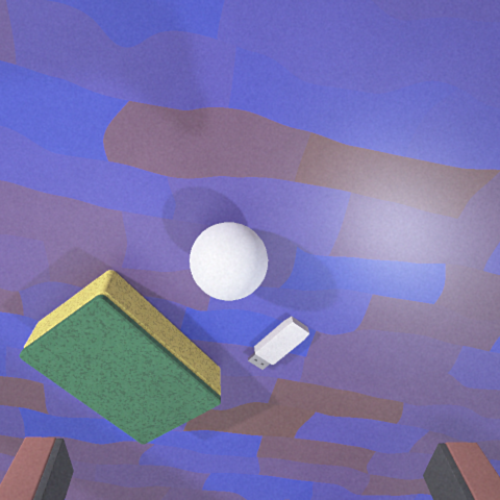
What's the along-axis gap between the gripper tips and the plug? Use a full sentence.
Answer:
Along the gripper's pointing direction, the plug lies ahead of the fingertips by 12.6 centimetres.
How far past the fingertips, in the pointing direction, is the ball? Use a full sentence.
Answer:
Measured along the approach axis, the fingertips are short of the ball by 9.5 centimetres.
How much lateral travel brings the tool tip in line with the ball? Use a full sentence.
Answer:
With respect to the gripper tips, the lateral displacement of the ball is 0.4 centimetres left.
the sponge less than 6 centimetres from the end effector fingertips
Write 1 for yes and 0 for no.
Answer:
0
Are my fingertips within 10 centimetres of the point at (x=448, y=427)? Write 1 for yes and 0 for no.
Answer:
0
